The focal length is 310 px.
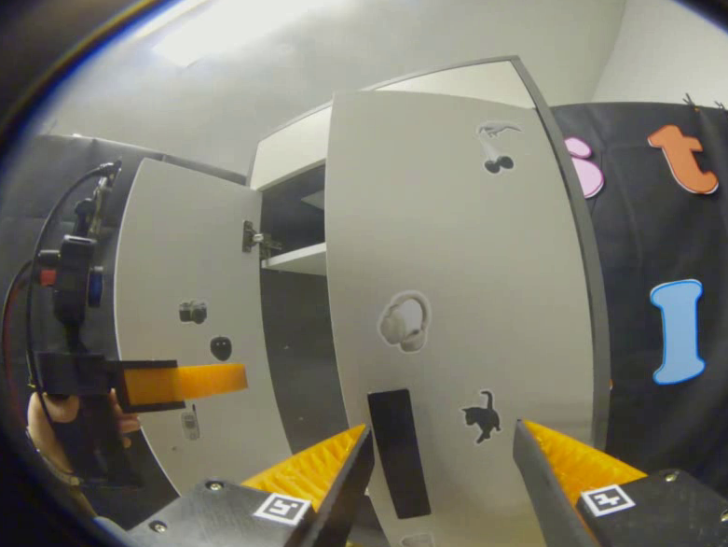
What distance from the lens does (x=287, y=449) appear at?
45.5 centimetres

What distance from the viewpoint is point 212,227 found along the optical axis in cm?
44.6

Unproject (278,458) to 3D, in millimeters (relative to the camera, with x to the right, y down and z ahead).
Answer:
(-179, 359, 427)

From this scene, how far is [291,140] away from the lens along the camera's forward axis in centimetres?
51.9

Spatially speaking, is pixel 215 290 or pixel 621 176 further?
pixel 621 176

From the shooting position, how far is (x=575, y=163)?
647 mm

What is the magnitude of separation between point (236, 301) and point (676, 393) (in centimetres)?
101.5

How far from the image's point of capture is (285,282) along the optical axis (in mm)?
584

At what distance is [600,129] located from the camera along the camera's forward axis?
0.597 meters

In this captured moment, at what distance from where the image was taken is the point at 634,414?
441 mm

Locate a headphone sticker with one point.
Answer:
(405, 321)

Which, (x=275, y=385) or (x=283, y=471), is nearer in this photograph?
(x=283, y=471)

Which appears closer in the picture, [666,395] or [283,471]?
[283,471]

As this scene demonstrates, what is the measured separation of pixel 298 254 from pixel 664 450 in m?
1.059

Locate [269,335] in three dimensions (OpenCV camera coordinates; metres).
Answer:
(-0.175, 0.120, 0.515)

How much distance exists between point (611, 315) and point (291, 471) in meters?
0.774

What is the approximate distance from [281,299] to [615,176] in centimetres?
90.1

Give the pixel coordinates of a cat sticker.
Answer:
(482, 416)

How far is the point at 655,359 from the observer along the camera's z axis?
0.436 m
